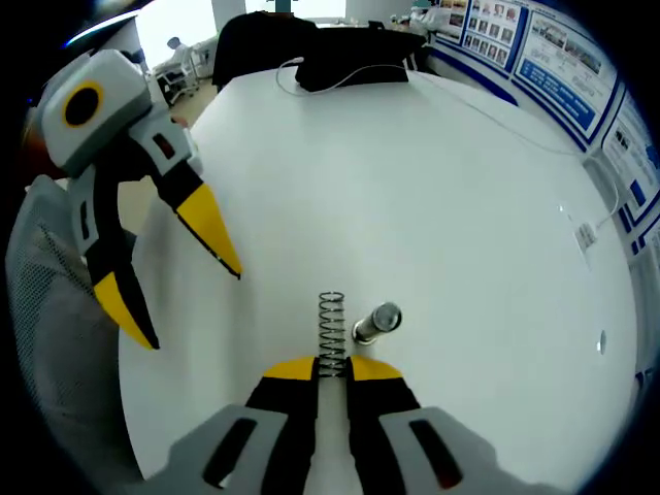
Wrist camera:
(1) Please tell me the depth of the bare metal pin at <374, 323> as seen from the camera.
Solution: 7.6 cm
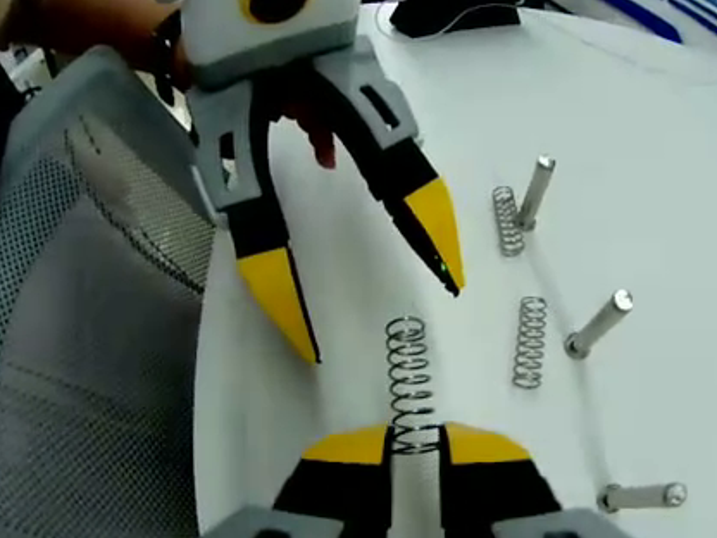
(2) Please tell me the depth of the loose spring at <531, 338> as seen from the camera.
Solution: 18.7 cm
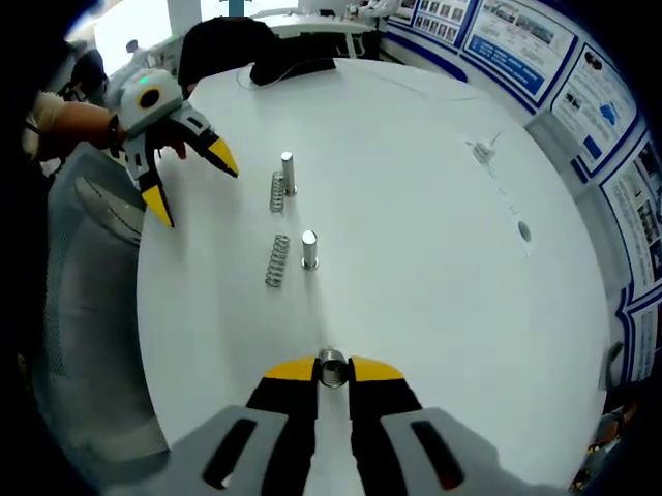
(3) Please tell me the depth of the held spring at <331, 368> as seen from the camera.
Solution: 11.1 cm
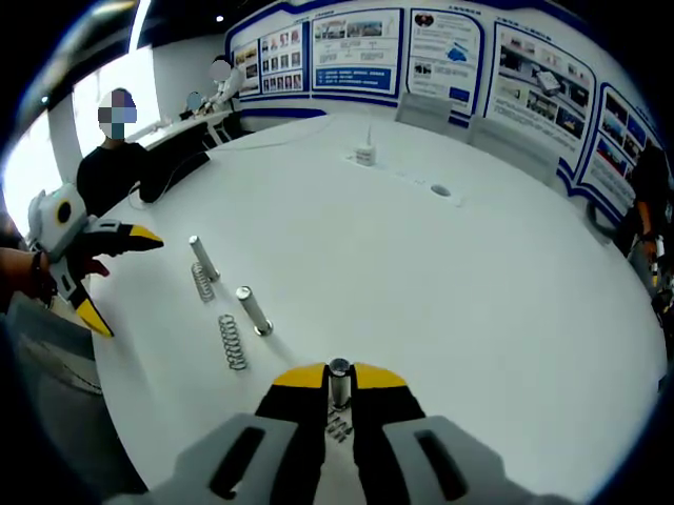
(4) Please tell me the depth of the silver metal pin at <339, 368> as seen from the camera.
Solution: 11.5 cm
